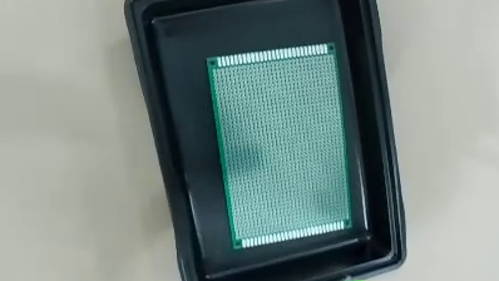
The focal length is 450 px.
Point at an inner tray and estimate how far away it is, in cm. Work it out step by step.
Pixel: (187, 24)
Edges: (160, 156), (388, 109)
Apparent size = sqrt((388 - 160)^2 + (156 - 109)^2) = 233 px
Actual size ≈ 13.3 cm
Depth = focal length * actual size / apparent size = 450 * 13.3 / 233 = 25.7 cm
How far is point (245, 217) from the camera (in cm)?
28.1
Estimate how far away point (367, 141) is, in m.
0.269
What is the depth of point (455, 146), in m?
0.287
